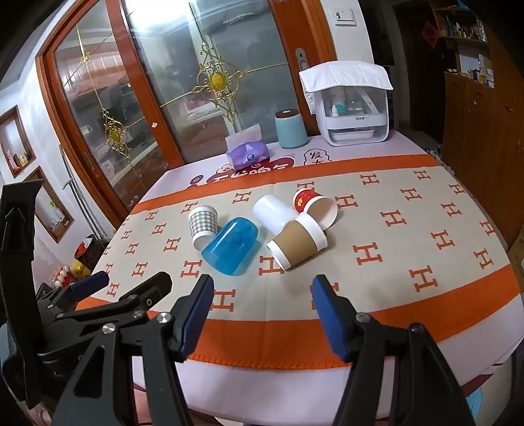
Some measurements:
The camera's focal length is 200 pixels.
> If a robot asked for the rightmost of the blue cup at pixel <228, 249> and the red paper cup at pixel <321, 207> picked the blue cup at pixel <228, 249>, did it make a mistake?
yes
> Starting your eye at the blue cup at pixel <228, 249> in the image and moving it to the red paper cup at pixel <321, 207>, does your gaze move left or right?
right
